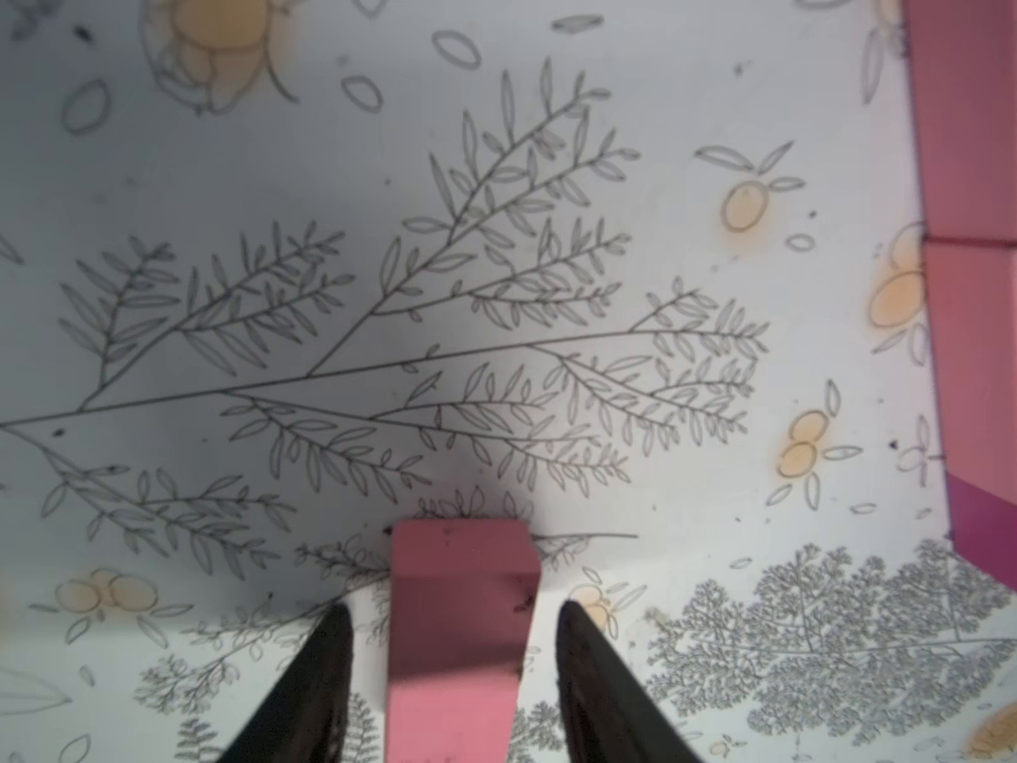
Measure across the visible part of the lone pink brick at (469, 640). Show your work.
Physical size ≈ 2.8 cm
Opposite edges: (389, 638), (525, 643)
Size in pixels = sqrt((525 - 389)^2 + (643 - 638)^2) = 136 px
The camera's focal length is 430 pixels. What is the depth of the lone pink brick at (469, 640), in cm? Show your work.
Depth = focal length * physical size / size in pixels = 430 * 2.8 / 136 = 8.9 cm
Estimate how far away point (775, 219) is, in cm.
8.0
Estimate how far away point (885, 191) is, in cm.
8.0
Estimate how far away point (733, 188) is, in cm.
7.7
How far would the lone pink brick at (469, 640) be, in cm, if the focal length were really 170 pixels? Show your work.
Depth = focal length * physical size / size in pixels = 170 * 2.8 / 136 = 3.5 cm
